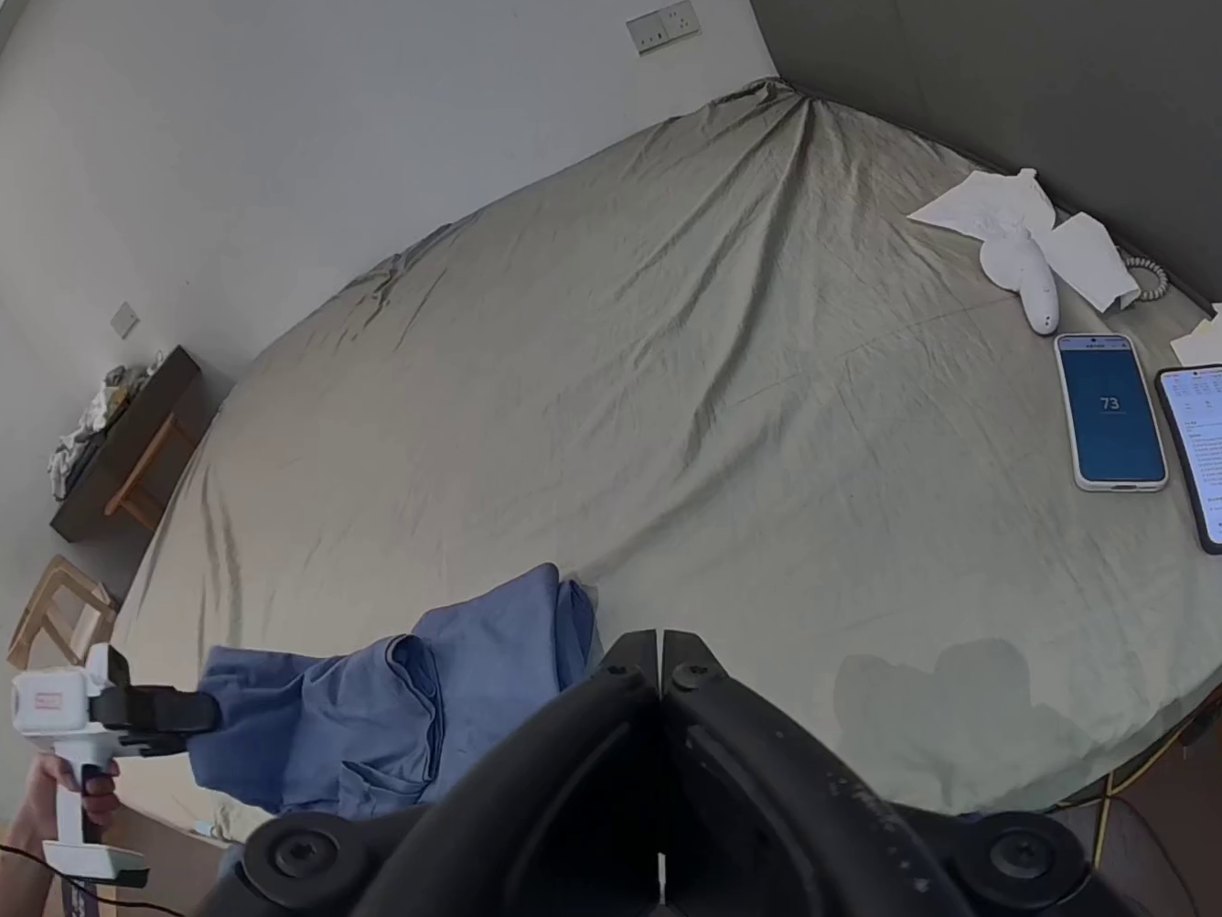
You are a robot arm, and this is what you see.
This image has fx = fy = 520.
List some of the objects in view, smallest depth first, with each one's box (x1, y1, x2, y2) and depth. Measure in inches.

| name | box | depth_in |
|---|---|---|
| white smartphone | [1055, 334, 1167, 491] | 11.0 |
| blue folded cloth | [188, 565, 595, 819] | 13.1 |
| white handheld device | [980, 226, 1059, 336] | 16.1 |
| white wall socket | [627, 0, 700, 53] | 44.0 |

